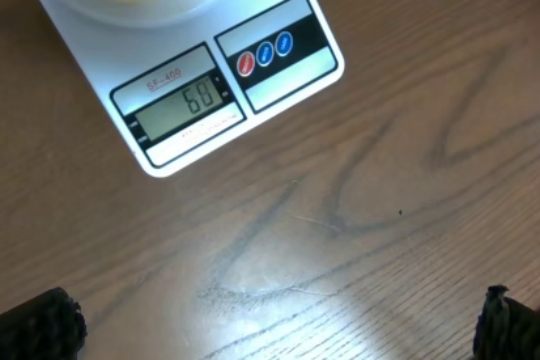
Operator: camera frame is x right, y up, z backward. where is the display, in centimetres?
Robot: (-6.0, 4.2, -27.0)
